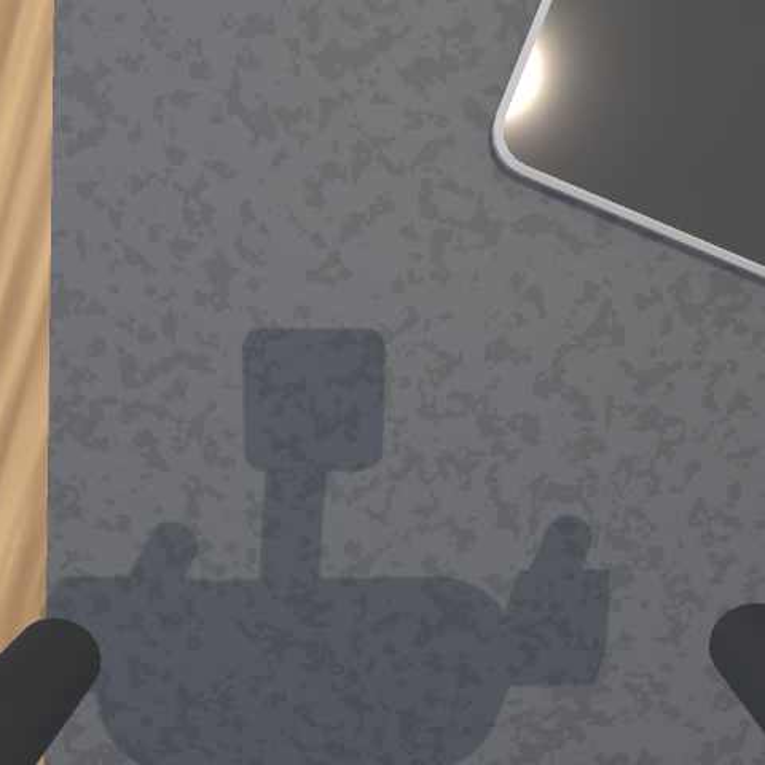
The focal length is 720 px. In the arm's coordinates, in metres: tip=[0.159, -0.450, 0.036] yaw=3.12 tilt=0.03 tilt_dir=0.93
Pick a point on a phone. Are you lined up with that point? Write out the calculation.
Phone: at (745, 136)
Where the gripper would land: (411, 460)
Gap right in the image ~ 0.077 m
Gap up in the image ~ 0.081 m
Image right, in the arm's axes = (cos(yaw), sin(yaw)) = (cos(3.12), sin(3.12)) = (-1.000, 0.022)
Image up, in the arm's axes = (-sin(yaw), cos(yaw)) = (-0.022, -1.000)
Move = gap right * image right + gap up * image up = 0.077 * (-1.000, 0.022) + 0.081 * (-0.022, -1.000) = (-0.079, -0.079) m
Goal = tip + move = (0.159, -0.450) + (-0.079, -0.079) = (0.080, -0.529) m
Distance to move = sqrt((-0.079)**2 + (-0.079)**2) = 0.112 m
Lined up (within 0.02 m)? 0.112 >= 0.02, so no
